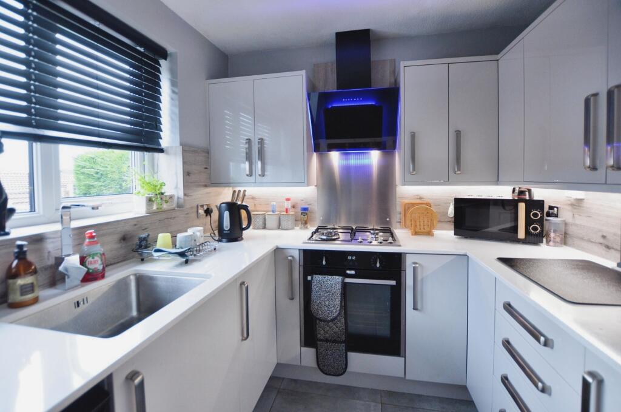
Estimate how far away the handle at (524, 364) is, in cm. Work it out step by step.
Endpoints: (502, 340), (548, 394)
True span ~ 23.4 cm
Apparent span = sqrt((548 - 502)**2 + (394 - 340)**2) = 71 px
Focal length ~ 260 px
Distance from the camera = focal length * true span / apparent span = 260 * 23.4 / 71 = 85.7 cm
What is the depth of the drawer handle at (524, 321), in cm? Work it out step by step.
Endpoints: (502, 302), (550, 347)
True span ~ 21.4 cm
Apparent span = sqrt((550 - 502)**2 + (347 - 302)**2) = 66 px
Distance from the camera = focal length * true span / apparent span = 260 * 21.4 / 66 = 84.3 cm
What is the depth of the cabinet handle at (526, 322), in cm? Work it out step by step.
Endpoints: (503, 302), (550, 347)
True span ~ 21.3 cm
Apparent span = sqrt((550 - 503)**2 + (347 - 302)**2) = 65 px
Distance from the camera = focal length * true span / apparent span = 260 * 21.3 / 65 = 85.2 cm
